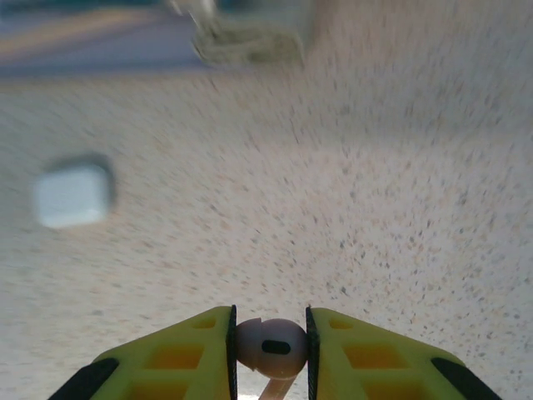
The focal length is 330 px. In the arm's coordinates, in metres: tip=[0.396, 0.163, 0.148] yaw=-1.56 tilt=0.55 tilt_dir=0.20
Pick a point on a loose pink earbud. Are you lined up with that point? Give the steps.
Loose pink earbud: at (268, 347)
Going straight down, the gripper lands at: (272, 324)
Offset right in the picture ~ 0.000 m
Offset up in the picture ~ -0.003 m
Picture right, in the arm's axes = (cos(yaw), sin(yaw)) = (cos(-1.56), sin(-1.56)) = (0.011, -1.000)
Picture up, in the arm's axes = (-sin(yaw), cos(yaw)) = (1.000, 0.011)
Move = offset right * picture right + offset up * picture up = 0.000 * (0.011, -1.000) + (-0.003) * (1.000, 0.011) = (-0.003, 0.000) m
Target = tip + move = (0.396, 0.163) + (-0.003, 0.000) = (0.393, 0.163) m
Distance to move = sqrt((-0.003)**2 + 0.000**2) = 0.003 m
Lined up (within 0.02 m)? 0.003 < 0.02, so yes
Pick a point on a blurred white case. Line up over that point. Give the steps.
Blurred white case: at (73, 196)
Going straight down, the gripper lands at: (272, 324)
Offset right in the picture ~ -0.161 m
Offset up in the picture ~ 0.052 m
Picture right, in the arm's axes = (cos(yaw), sin(yaw)) = (cos(-1.56), sin(-1.56)) = (0.011, -1.000)
Picture up, in the arm's axes = (-sin(yaw), cos(yaw)) = (1.000, 0.011)
Move = offset right * picture right + offset up * picture up = -0.161 * (0.011, -1.000) + 0.052 * (1.000, 0.011) = (0.050, 0.162) m
Target = tip + move = (0.396, 0.163) + (0.050, 0.162) = (0.446, 0.325) m
Distance to move = sqrt(0.050**2 + 0.162**2) = 0.170 m
Lined up already (within 0.02 m)? 0.170 >= 0.02, so no
